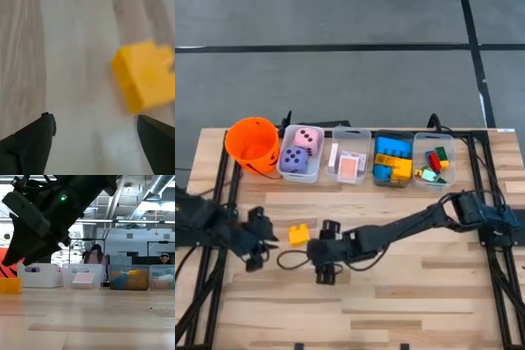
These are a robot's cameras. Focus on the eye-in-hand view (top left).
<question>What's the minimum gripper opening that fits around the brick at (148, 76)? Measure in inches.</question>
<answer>2.4 in</answer>
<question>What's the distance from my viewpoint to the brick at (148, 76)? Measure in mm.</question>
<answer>152 mm</answer>
